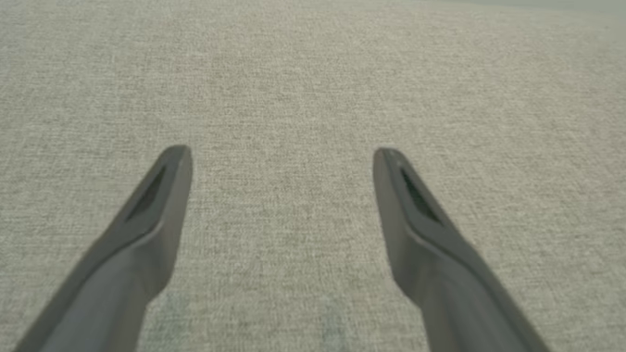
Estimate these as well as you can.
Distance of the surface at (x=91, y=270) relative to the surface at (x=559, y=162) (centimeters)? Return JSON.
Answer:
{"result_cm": 20.5}
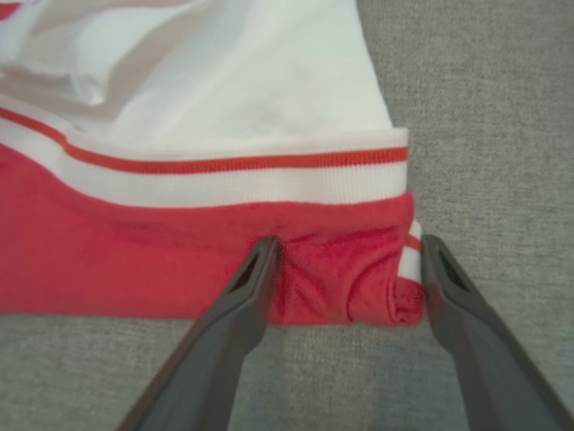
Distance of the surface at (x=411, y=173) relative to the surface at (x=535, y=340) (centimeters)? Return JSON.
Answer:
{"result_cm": 5.8}
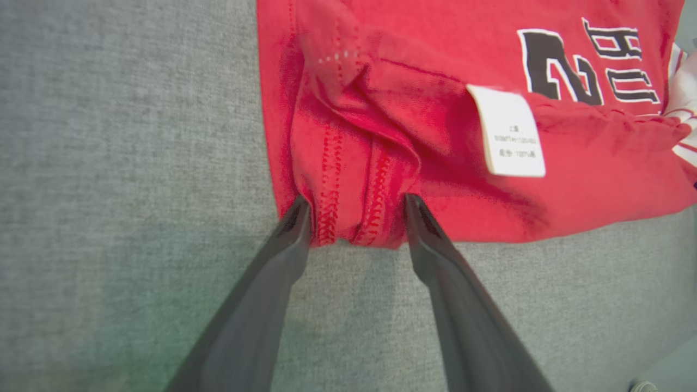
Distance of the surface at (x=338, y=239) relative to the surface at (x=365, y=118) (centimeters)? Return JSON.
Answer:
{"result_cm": 4.5}
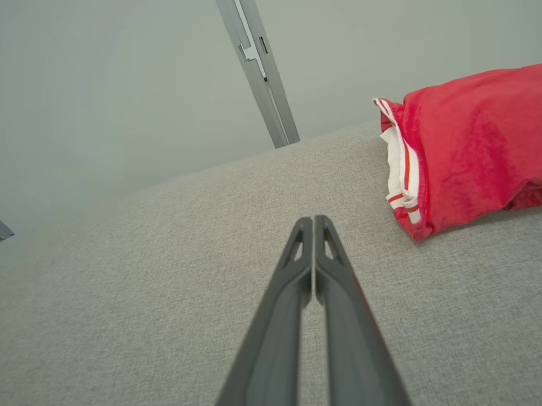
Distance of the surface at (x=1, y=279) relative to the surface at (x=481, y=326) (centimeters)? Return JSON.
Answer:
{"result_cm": 59.2}
